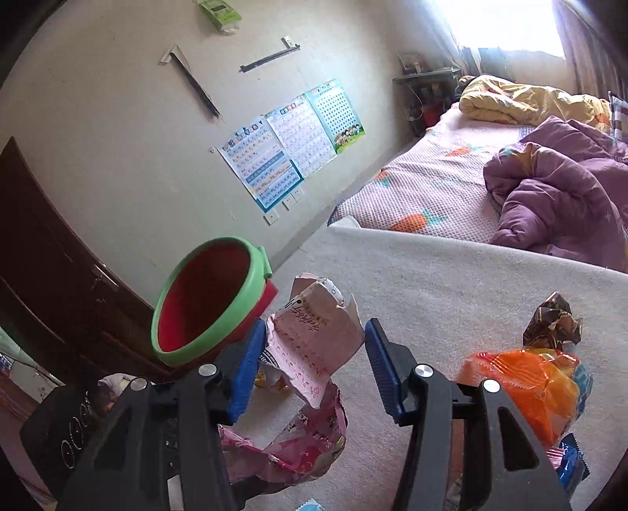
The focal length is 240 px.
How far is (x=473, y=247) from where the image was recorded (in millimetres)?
235

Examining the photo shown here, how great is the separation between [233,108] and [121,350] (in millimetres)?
1663

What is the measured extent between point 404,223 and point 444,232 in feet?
0.484

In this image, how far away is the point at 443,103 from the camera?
1.830 metres

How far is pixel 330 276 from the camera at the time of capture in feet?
1.030

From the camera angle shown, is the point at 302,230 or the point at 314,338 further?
the point at 302,230

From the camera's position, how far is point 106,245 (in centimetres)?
102.8

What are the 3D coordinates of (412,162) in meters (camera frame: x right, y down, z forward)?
(0.459, -0.488, 0.998)

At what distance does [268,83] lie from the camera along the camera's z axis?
1.267 meters

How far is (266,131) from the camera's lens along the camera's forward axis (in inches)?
55.36

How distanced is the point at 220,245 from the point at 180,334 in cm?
19.0

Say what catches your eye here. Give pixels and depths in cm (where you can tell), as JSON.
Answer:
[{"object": "brown foil wrapper", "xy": [553, 318]}, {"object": "torn pink paper carton", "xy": [314, 342], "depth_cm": 12.0}, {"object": "orange wrapper", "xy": [526, 389]}, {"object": "blue packet", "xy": [573, 464]}]

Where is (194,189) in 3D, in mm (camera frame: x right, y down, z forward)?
(-723, -462, 1280)

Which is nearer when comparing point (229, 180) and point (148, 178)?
point (148, 178)

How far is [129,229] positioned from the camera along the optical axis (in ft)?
3.599

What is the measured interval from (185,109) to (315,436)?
5.186ft

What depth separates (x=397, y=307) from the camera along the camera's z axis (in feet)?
0.787

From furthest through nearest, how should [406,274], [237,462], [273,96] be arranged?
[273,96]
[406,274]
[237,462]
